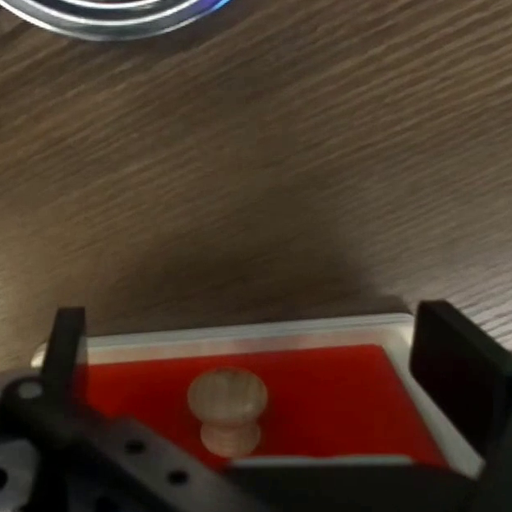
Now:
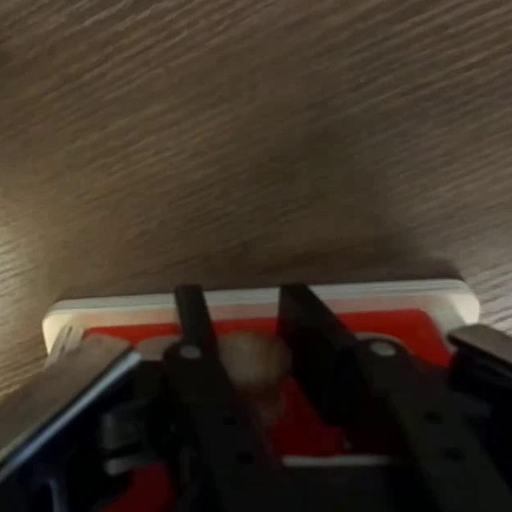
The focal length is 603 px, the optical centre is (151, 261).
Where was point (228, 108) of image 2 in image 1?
[197, 167]
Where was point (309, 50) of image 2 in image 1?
[267, 117]
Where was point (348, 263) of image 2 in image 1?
[309, 300]
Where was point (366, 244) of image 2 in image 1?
[324, 283]
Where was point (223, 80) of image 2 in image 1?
[193, 143]
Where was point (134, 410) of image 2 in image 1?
on the gripper
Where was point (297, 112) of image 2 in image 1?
[258, 169]
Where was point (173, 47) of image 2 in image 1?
[147, 114]
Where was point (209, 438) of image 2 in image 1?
on the gripper
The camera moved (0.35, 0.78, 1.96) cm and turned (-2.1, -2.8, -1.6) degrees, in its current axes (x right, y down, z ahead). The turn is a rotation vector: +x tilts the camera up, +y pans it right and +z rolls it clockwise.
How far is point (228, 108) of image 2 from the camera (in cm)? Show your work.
Match in image 1: (197, 167)
Lens distortion: small
Without the rotation = (197, 167) rotated by (2.1, 2.8, 1.6) degrees = (230, 145)
Disparity in y = 145 - 108 = 37 px
Pixels from centre = 145 - 261 = -116 px
Depth = (focal length * move down - pixels from centre * move ahead) / disparity = (603 * 0.78 - (-116) * 1.96) / 37 = (470.34 - (-227.36)) / 37 = 697.7 / 37 = 18.9 cm
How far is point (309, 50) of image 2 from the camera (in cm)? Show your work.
Match in image 1: (267, 117)
Lens distortion: small
Without the rotation = (267, 117) rotated by (2.1, 2.8, 1.6) degrees = (304, 95)
Disparity in y = 95 - 50 = 45 px
Pixels from centre = 95 - 261 = -166 px
Depth = (focal length * move down - pixels from centre * move ahead) / disparity = (603 * 0.78 - (-166) * 1.96) / 45 = (470.34 - (-325.36)) / 45 = 795.7 / 45 = 17.7 cm
